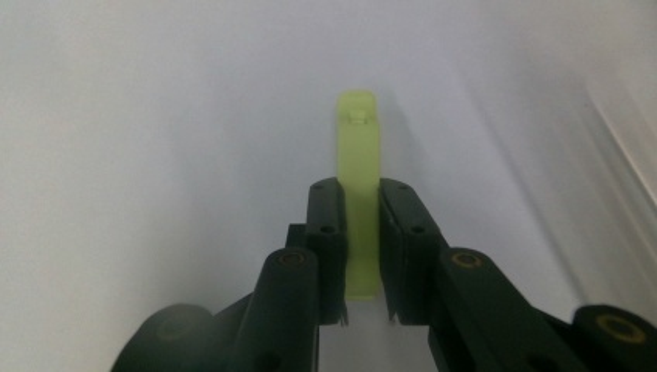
- Work out how far the point at 442,323 is from the camera's viewpoint. In mm, please. Tell me briefly.
- The point at 442,323 is at a depth of 68 millimeters.
- Check which of the point at 329,87 and the point at 453,259 is farther from the camera. Answer in a sentence.
- Of the point at 329,87 and the point at 453,259, the one farther from the camera is the point at 329,87.
- So how far away from us is the point at 98,310 in this picture (mm)? Answer in a sentence.
- The distance from the camera to the point at 98,310 is 136 millimeters.
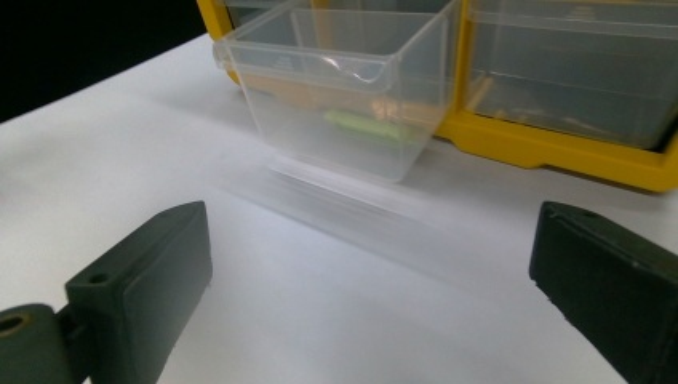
- Work out how far the point at 643,336 is from the camera's viewpoint. In mm, please. Tell me briefly.
- The point at 643,336 is at a depth of 64 millimeters.
- Check which of the point at 215,348 and the point at 103,141 is farther from the camera. Answer in a sentence.
- Of the point at 215,348 and the point at 103,141, the one farther from the camera is the point at 103,141.
- So how far away from us is the point at 341,364 in this picture (mm)? Answer in a sentence.
- The distance from the camera to the point at 341,364 is 160 millimeters.
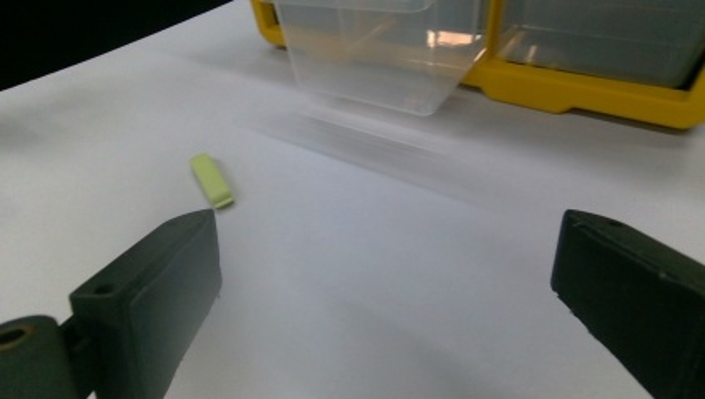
- Work out how far the point at 421,310 is from the camera's viewpoint. In mm, please. Tell me briefly.
- The point at 421,310 is at a depth of 160 millimeters.
- Check which of the point at 652,35 and the point at 270,349 is farther from the camera. Answer in a sentence.
- Of the point at 652,35 and the point at 270,349, the one farther from the camera is the point at 652,35.
- So how far away from us is the point at 331,303 in this picture (mm)? Answer in a sentence.
- The distance from the camera to the point at 331,303 is 168 millimeters.
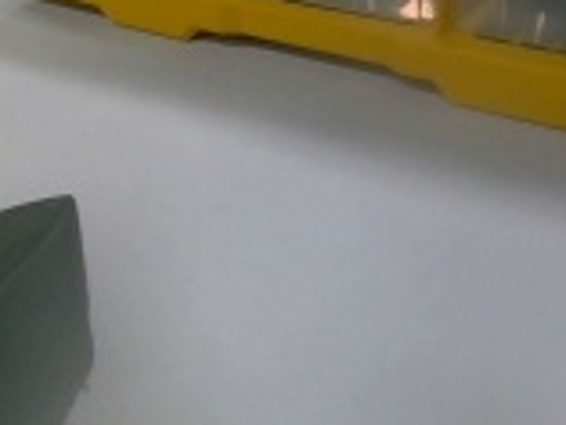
- Work out how far the point at 232,379 is from the camera's viewpoint. In mm, please. Tell me briefly.
- The point at 232,379 is at a depth of 205 millimeters.
- Check which of the point at 474,192 and the point at 438,30 is farther from the camera. Answer in a sentence.
- Of the point at 474,192 and the point at 438,30, the one farther from the camera is the point at 438,30.
- So how far away from us is the point at 452,307 in this picture (mm)? Answer in a sentence.
- The distance from the camera to the point at 452,307 is 217 millimeters.
